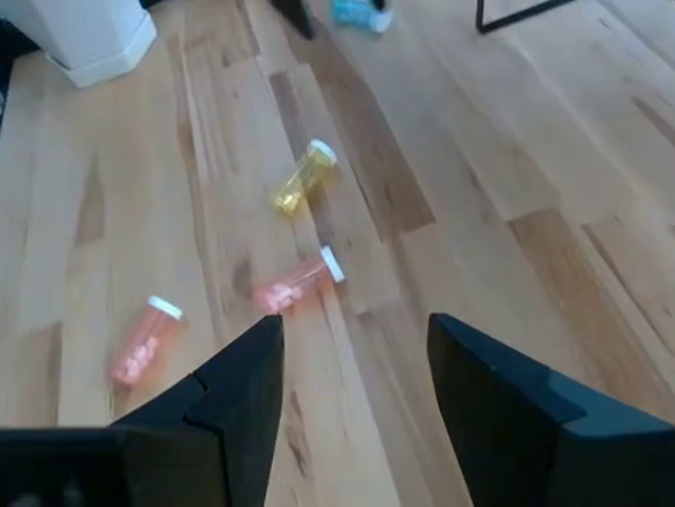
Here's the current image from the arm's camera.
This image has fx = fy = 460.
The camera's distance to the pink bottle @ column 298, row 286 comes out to 13.2 in.
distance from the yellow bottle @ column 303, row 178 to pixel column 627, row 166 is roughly 9.5 in
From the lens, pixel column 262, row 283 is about 13.5 in away.
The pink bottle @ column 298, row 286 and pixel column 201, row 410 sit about 10.7 in from each other.
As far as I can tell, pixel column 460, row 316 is 11.9 in from the camera.
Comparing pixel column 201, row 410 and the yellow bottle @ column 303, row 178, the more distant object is the yellow bottle @ column 303, row 178.
